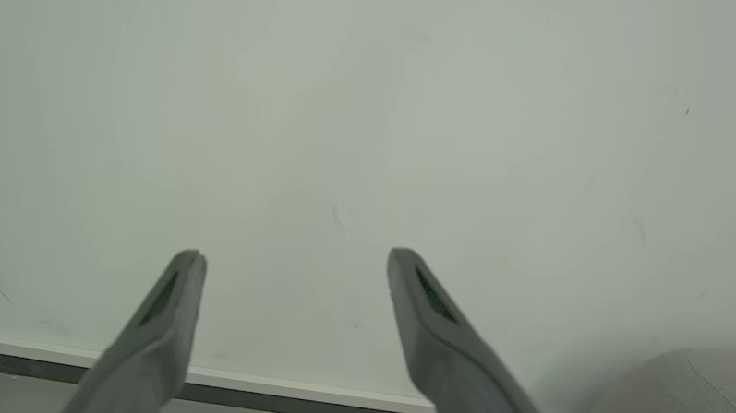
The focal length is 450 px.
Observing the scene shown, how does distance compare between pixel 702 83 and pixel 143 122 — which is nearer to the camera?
pixel 143 122

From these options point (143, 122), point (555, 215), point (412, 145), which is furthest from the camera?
point (555, 215)

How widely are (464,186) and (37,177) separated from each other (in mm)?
562

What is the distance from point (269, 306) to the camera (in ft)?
2.134

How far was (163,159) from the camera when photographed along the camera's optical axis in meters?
0.541

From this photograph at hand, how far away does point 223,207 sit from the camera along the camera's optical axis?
57.9cm

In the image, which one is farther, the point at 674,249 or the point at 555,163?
the point at 674,249

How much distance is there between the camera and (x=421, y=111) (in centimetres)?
57.8

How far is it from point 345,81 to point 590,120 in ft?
1.029

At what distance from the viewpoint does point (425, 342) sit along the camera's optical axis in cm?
8.0

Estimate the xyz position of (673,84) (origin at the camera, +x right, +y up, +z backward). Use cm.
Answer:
(37.2, 15.0, -62.2)

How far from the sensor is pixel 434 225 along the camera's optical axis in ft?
2.108

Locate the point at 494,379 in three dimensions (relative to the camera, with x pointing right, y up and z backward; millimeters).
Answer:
(18, -25, -68)

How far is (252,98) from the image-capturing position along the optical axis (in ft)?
1.754

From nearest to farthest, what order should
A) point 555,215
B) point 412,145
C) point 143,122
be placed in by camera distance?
point 143,122 < point 412,145 < point 555,215

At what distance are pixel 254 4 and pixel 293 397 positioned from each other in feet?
1.905

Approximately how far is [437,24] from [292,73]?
0.174 metres

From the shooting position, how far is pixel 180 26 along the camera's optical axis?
49.1cm

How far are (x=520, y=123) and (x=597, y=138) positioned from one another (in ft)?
0.349

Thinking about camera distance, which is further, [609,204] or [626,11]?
[609,204]

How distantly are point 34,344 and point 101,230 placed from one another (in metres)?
0.239

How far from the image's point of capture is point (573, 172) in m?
0.647

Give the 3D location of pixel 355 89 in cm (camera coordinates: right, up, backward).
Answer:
(-1.7, 14.0, -55.3)
